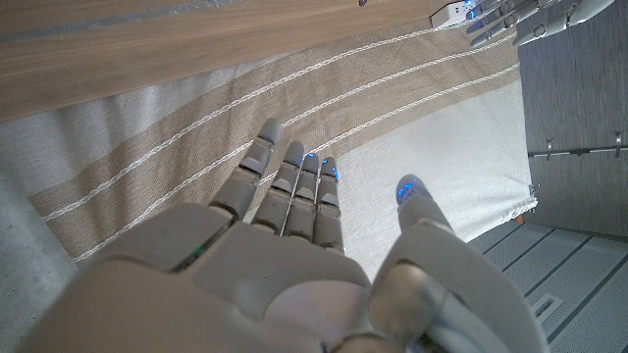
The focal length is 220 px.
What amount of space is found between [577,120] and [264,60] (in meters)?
2.010

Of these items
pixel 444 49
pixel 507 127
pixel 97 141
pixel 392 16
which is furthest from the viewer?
pixel 507 127

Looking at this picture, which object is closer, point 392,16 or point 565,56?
point 392,16

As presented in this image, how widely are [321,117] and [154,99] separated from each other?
0.439 meters

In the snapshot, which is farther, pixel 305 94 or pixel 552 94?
pixel 552 94

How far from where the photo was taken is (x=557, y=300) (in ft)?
4.387

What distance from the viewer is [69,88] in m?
0.420

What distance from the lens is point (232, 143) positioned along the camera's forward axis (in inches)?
24.12

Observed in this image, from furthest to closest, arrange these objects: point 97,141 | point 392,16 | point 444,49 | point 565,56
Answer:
point 565,56
point 444,49
point 392,16
point 97,141

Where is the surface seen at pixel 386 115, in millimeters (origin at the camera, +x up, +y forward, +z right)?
(217, 746, 233)

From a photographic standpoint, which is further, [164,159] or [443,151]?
[443,151]

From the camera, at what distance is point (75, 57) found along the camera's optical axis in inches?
13.67

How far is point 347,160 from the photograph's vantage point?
72.0cm

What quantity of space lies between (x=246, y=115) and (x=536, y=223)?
2.418m

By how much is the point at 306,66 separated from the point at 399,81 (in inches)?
12.91

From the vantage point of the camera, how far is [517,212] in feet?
3.219

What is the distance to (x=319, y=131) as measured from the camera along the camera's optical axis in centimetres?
68.3

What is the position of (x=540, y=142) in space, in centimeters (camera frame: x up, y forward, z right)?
(28.4, 161.4, 163.6)

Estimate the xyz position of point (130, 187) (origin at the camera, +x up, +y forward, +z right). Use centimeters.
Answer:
(-0.8, 54.3, -46.2)

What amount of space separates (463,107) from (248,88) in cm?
78.7

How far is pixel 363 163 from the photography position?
0.738 m

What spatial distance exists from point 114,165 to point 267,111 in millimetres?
391

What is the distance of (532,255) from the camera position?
1.632 metres
